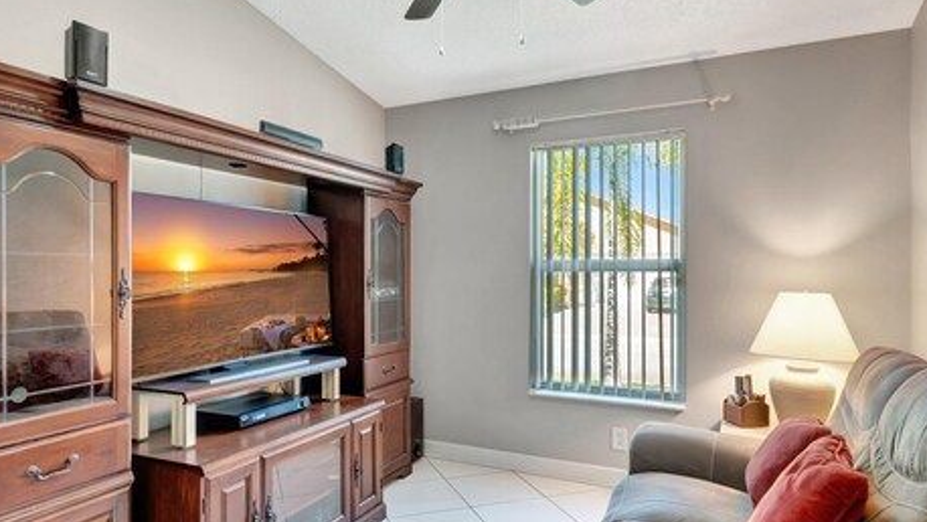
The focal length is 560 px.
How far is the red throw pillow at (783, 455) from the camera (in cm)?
182.3
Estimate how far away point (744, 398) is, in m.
2.799
